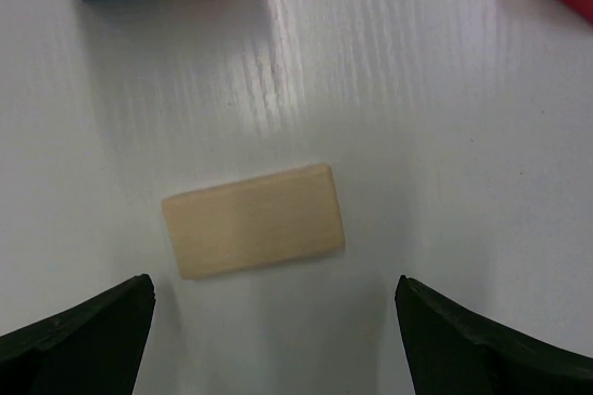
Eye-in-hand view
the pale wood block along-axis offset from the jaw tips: 1.7 cm
